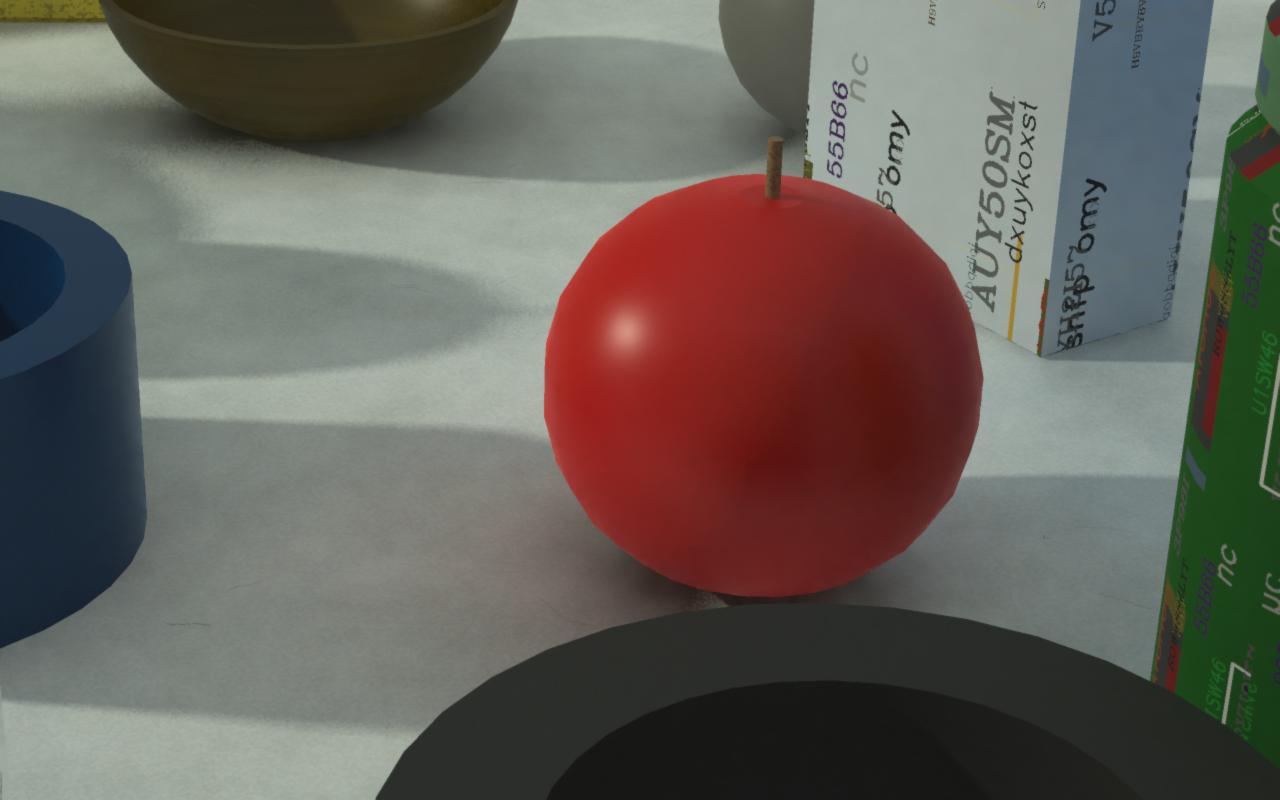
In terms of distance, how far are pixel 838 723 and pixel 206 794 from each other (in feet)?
0.351

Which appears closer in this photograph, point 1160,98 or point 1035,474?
point 1035,474

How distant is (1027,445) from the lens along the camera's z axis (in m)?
0.497

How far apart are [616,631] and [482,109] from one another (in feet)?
1.124

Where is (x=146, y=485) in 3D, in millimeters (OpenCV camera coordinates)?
(-92, 16, 471)

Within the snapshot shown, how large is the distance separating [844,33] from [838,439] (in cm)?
18.2

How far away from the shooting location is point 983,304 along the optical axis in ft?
1.783

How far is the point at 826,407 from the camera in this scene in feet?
1.315

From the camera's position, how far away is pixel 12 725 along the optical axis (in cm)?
39.8

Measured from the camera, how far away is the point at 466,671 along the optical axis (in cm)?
41.7

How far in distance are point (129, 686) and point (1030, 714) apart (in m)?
0.158

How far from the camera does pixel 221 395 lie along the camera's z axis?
0.505 metres

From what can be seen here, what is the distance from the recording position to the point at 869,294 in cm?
40.7

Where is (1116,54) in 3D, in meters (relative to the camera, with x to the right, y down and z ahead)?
(0.096, -0.070, 0.510)

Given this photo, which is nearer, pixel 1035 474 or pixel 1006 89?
pixel 1035 474

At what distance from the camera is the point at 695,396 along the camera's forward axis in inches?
15.81

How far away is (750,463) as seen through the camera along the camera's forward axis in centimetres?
40.2

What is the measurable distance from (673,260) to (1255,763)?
0.452 ft

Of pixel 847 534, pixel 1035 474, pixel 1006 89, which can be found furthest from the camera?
pixel 1006 89

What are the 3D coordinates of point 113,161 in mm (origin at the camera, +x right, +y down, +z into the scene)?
(-129, -58, 619)

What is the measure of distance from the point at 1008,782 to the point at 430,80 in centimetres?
33.1

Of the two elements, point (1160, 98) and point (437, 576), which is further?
point (1160, 98)

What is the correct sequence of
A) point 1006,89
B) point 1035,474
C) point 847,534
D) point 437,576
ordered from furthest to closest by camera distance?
point 1006,89 → point 1035,474 → point 437,576 → point 847,534
